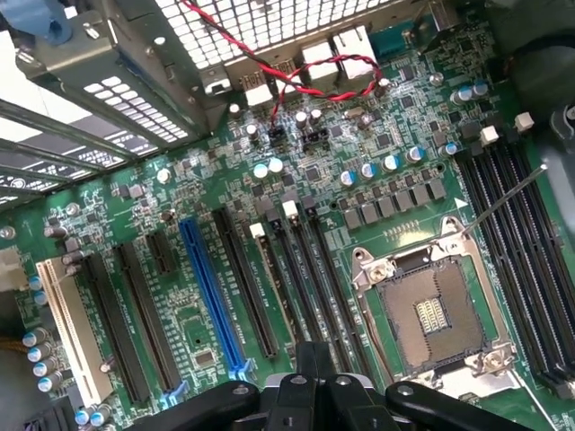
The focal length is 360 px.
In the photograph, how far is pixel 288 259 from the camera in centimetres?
20.7

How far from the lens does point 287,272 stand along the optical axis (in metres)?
0.206

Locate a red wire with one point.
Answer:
[296, 84]

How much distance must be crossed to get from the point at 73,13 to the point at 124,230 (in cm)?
13.7

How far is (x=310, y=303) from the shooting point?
209mm

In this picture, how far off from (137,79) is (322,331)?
16.2cm

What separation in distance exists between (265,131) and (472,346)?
177mm

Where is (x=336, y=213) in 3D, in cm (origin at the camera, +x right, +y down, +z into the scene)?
(3.0, -0.4, 21.1)

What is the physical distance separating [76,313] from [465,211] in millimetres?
236

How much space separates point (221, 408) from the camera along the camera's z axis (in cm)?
8.3

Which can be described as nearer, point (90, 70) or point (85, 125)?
point (90, 70)

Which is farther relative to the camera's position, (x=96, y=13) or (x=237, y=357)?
(x=237, y=357)

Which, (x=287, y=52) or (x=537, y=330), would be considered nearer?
(x=287, y=52)

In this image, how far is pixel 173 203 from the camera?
0.212 m

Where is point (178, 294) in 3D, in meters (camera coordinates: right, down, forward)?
(-0.065, 0.045, 0.212)

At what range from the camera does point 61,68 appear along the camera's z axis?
0.102 meters

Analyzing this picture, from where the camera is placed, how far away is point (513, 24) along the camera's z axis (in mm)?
193

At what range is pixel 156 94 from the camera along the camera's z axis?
0.461 ft
